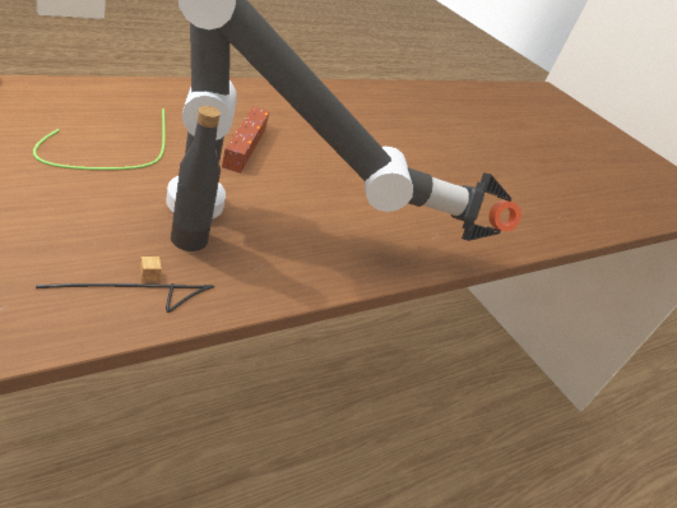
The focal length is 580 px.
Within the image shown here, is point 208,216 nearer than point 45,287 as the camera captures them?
No

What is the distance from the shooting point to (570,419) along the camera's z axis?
213.0 centimetres

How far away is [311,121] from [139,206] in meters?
0.33

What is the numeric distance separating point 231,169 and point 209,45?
1.114ft

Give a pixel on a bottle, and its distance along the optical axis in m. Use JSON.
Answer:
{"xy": [198, 185], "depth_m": 0.831}

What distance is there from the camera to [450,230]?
3.825ft

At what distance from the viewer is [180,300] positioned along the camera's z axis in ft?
2.71

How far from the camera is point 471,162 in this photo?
1.42 metres

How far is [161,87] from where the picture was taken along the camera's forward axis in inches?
50.73

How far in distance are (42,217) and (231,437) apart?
1012 mm

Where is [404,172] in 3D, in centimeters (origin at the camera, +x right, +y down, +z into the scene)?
(10.4, -12.8, 92.5)

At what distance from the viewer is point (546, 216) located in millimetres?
1318

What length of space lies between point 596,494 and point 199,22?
73.02 inches

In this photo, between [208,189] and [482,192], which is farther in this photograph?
[482,192]

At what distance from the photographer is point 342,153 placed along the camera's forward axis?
0.91 meters

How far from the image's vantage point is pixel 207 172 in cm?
82.5

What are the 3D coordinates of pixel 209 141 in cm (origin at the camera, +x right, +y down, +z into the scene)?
(-18.0, -15.8, 80.4)
